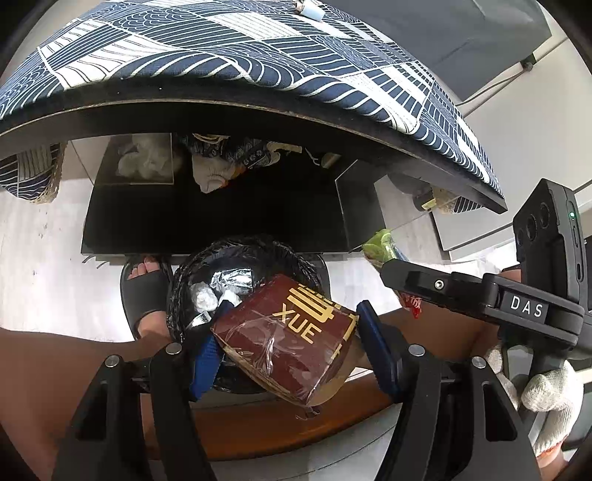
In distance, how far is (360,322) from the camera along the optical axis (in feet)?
0.339

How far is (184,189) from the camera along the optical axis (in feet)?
1.358

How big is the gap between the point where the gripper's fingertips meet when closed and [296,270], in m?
0.251

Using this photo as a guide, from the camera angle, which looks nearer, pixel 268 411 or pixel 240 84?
pixel 240 84

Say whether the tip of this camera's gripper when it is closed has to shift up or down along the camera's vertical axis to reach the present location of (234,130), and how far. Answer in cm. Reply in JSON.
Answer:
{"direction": "up", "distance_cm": 10.1}

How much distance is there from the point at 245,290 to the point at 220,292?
0.160 ft

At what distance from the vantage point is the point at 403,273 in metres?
0.125

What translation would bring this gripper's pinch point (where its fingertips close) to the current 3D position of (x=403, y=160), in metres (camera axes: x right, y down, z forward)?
(0.085, -0.104, 0.028)

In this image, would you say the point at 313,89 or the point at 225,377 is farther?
the point at 225,377

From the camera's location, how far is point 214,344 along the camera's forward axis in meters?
0.086

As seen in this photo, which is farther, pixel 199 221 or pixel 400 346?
pixel 199 221

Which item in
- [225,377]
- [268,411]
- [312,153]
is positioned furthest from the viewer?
[312,153]

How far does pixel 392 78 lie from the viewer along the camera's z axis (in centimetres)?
21.3

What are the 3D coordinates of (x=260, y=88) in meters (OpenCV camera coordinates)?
(-0.020, -0.085, 0.100)

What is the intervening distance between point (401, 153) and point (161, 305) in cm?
41.2

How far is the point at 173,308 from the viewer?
27.0 cm

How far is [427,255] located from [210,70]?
885 mm

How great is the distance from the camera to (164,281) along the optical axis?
376mm

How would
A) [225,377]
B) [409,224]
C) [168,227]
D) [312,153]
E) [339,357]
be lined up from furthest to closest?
[409,224]
[312,153]
[168,227]
[225,377]
[339,357]

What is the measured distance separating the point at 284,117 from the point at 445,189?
7.92 inches

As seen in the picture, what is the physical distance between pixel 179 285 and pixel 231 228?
18.1 centimetres

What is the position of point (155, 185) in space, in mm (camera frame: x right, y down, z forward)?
(-288, -126, 391)

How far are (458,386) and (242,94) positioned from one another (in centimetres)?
16.4

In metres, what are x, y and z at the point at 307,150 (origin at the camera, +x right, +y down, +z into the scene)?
(0.029, -0.260, 0.580)

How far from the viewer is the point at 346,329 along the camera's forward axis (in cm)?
9.9

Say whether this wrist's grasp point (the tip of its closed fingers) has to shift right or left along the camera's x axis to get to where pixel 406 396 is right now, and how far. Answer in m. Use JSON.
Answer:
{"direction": "right", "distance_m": 0.036}

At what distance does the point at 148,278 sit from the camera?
0.358m
